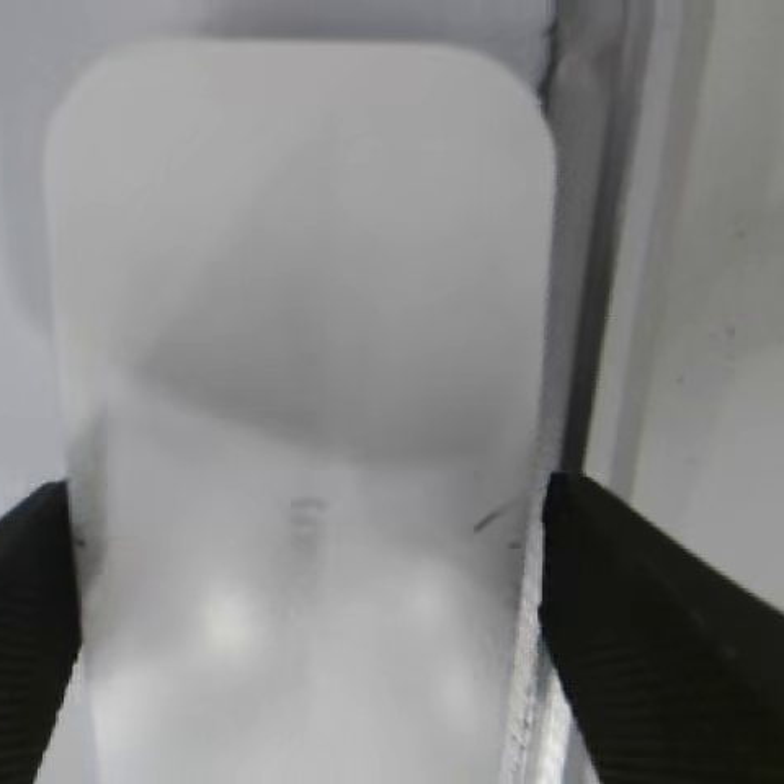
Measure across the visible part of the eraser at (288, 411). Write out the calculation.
Actual span ≈ 6.1 cm
Edges: (69, 411), (539, 411)
Apparent span = 539 − 69 = 470 px
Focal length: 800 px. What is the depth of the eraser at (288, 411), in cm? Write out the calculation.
Distance = focal length × actual span ÷ apparent span = 800 × 6.1 ÷ 470 = 10.4 cm
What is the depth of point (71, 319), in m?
0.101
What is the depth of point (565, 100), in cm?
12.3
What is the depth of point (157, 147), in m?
0.095
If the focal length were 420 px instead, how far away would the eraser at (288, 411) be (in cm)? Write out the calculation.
Distance = focal length × actual span ÷ apparent span = 420 × 6.1 ÷ 470 = 5.5 cm
